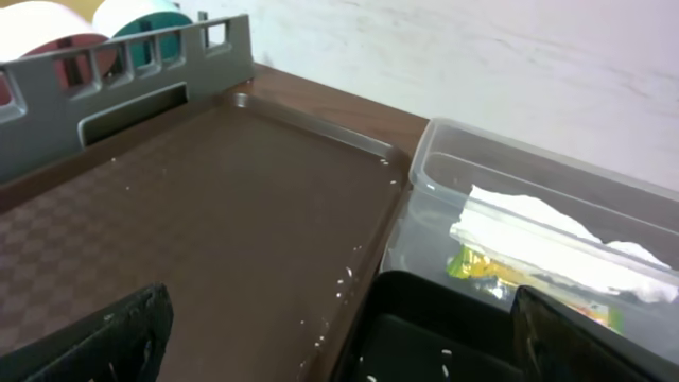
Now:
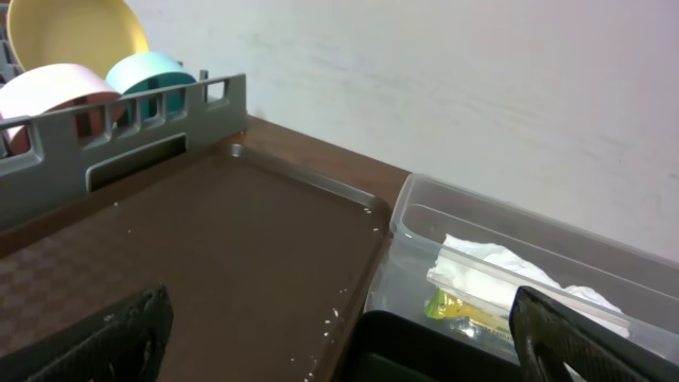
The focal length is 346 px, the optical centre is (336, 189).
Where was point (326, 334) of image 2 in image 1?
[338, 295]
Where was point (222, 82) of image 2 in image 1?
[222, 24]
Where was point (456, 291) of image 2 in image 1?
[483, 248]
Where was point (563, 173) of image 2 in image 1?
[607, 116]
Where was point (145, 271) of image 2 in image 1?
[145, 229]
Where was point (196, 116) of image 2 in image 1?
[196, 62]
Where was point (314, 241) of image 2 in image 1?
[326, 195]
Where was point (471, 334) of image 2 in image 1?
[499, 295]
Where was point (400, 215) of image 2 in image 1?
[421, 165]
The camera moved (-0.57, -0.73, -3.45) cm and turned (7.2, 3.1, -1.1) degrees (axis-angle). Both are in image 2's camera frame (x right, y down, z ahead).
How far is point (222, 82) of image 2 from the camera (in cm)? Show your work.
In image 1: (222, 24)
Lens distortion: small
Corrected for the turn = (222, 24) rotated by (-7.2, -3.1, 1.1) degrees = (210, 70)
Shift in x = 210 - 222 = -12 px
Pixels from centre = 210 - 336 = -126 px
Depth = (focal length × move right - pixels from centre × move ahead) / shift = (346 × (-0.57) - (-126) × (-3.45)) / (-12) = (-197.22 - 434.7) / (-12) = -631.92 / (-12) = 52.7 cm
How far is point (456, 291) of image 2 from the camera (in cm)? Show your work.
In image 1: (483, 248)
Lens distortion: small
Corrected for the turn = (483, 248) rotated by (-7.2, -3.1, 1.1) degrees = (464, 295)
Shift in x = 464 - 456 = 8 px, too small to triangulate
Depth ≈ 33.7 cm
